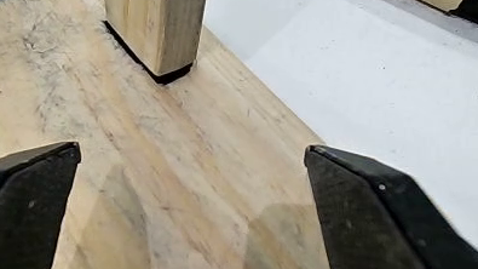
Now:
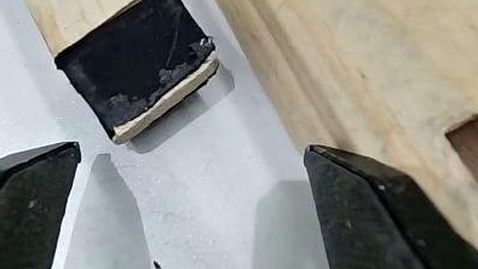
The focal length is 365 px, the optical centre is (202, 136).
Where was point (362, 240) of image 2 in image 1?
on the gripper
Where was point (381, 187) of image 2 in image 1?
on the gripper
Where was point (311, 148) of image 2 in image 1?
on the gripper
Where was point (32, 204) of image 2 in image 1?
on the gripper
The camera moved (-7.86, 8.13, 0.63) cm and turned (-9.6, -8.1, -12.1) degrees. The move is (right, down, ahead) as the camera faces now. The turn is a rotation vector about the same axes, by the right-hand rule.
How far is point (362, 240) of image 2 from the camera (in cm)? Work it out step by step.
Match in image 1: it moves with the camera, so can't triangulate
Depth ≈ 6.9 cm
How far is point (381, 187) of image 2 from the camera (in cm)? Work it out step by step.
Match in image 1: it moves with the camera, so can't triangulate
Depth ≈ 6.6 cm
